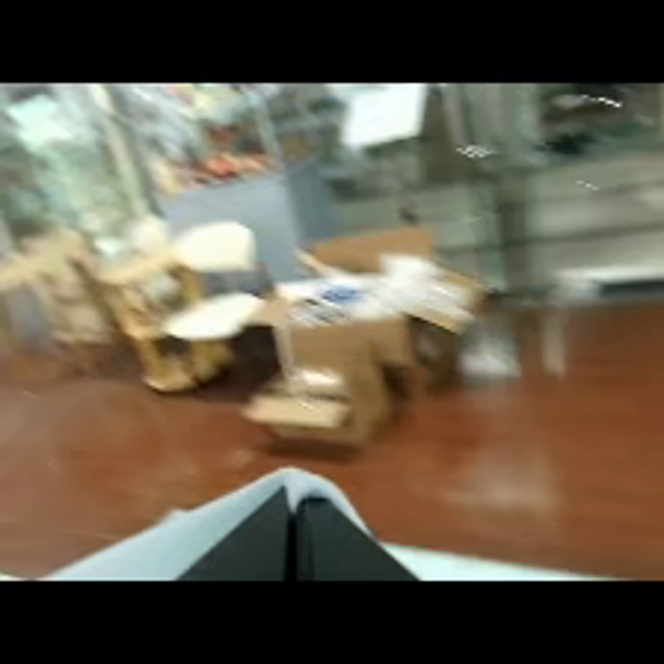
Prompt: Not the pixel distance, the real one: how far is the spot at (324, 327) from the spot at (327, 339)? Report lengths in feet.
Response: about 0.2 ft

Prompt: Say which is nearer to the lens: the spot at (526, 185) or the spot at (327, 339).
Response: the spot at (327, 339)

Prompt: what depth is the spot at (253, 167) at
Report lengths in feet.
Response: about 12.3 ft

Prompt: how far past the spot at (262, 543) is the spot at (460, 318), depth-wise
Report lengths in feet.
Response: about 7.9 ft

Prompt: Roughly how far is the spot at (555, 194) from the spot at (253, 167) in the actual scene? Report lengths in feet.
Response: about 5.2 ft

